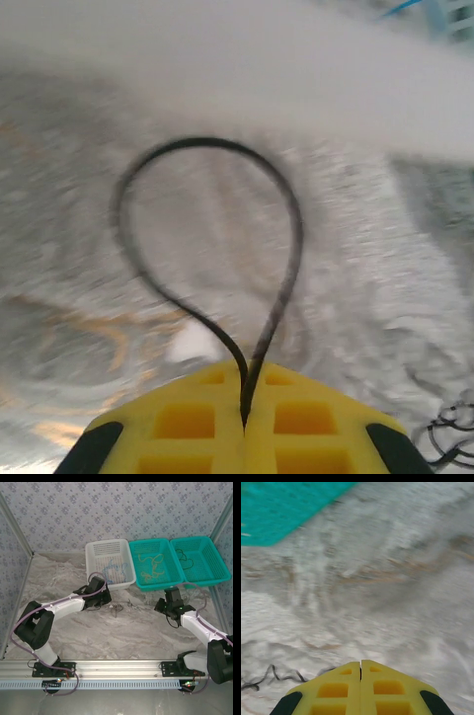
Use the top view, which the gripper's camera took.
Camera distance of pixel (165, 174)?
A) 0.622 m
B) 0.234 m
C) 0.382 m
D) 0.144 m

D) 0.144 m

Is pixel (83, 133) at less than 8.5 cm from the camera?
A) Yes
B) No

B) No

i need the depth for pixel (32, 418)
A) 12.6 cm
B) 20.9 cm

A) 12.6 cm

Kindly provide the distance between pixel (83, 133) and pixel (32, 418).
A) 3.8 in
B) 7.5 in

A) 3.8 in

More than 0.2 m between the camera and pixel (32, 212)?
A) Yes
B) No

B) No

